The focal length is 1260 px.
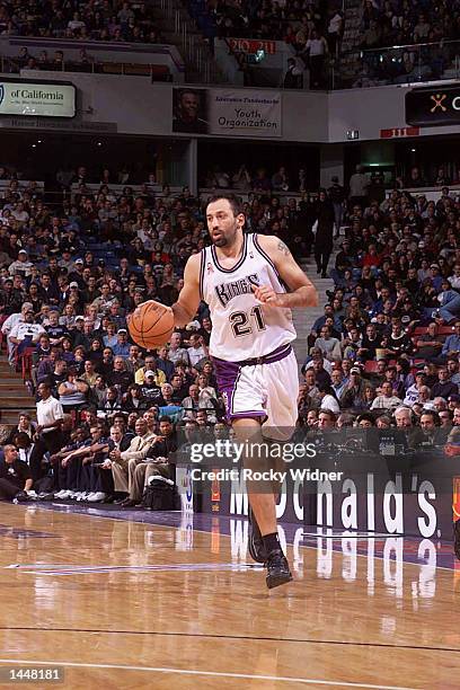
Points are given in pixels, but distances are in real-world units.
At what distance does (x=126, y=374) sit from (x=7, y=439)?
2.17 meters

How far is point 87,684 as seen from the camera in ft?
15.2

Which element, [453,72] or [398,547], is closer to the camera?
[398,547]

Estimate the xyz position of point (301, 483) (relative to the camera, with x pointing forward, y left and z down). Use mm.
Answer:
(12883, -733, 1414)

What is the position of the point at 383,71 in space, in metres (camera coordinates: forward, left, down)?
(29.19, -3.57, -6.34)

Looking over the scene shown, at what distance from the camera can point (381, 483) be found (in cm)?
1213

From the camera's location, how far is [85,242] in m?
26.4

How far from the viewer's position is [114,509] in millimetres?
15336

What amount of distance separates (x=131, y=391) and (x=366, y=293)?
6.50 metres

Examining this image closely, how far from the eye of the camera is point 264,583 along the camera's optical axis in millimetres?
7883

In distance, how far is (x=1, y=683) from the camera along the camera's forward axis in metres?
4.57

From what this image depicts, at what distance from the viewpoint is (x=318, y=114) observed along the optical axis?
105 ft

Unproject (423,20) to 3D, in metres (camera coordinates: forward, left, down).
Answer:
(29.20, -4.49, -7.52)

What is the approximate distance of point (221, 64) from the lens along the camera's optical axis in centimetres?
3139

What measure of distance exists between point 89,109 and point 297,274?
2337cm

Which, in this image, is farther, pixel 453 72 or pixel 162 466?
pixel 453 72

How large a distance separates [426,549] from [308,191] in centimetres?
2344

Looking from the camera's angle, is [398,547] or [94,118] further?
[94,118]

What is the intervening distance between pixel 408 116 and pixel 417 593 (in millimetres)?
11386

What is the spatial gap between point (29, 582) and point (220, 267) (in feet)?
7.49

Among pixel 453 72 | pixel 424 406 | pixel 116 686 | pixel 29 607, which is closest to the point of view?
pixel 116 686

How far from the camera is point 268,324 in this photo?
784 centimetres

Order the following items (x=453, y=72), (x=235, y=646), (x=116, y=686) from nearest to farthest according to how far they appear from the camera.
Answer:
(x=116, y=686) → (x=235, y=646) → (x=453, y=72)
